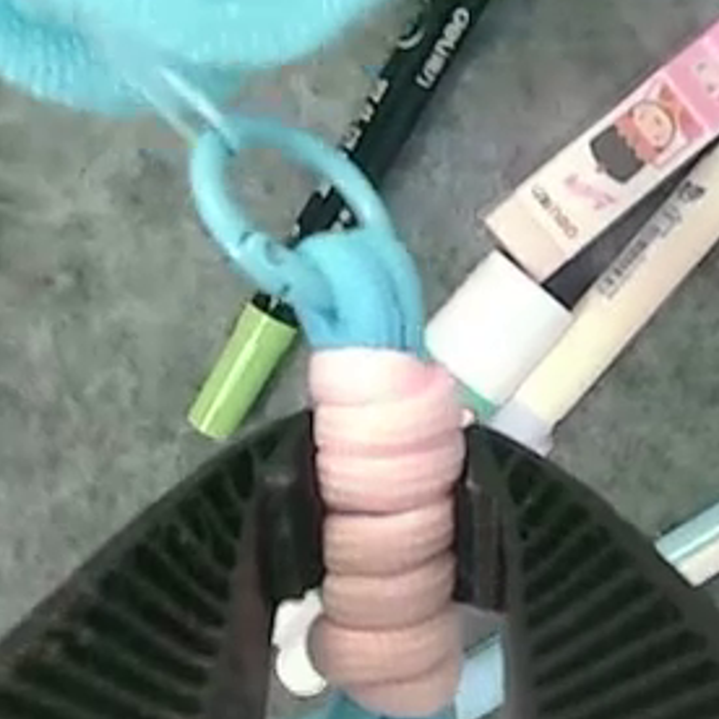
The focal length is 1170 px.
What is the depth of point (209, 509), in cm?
11.4
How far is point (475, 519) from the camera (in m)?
0.124
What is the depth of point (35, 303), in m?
0.220
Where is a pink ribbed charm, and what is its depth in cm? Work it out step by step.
Pixel: (386, 405)
Edge pixels: (388, 350), (388, 715)
Span in the image = 715 - 350 = 365 px
True span ~ 4.1 cm
Distance from the camera = focal length * true span / span in the image = 1170 * 4.1 / 365 = 13.1 cm
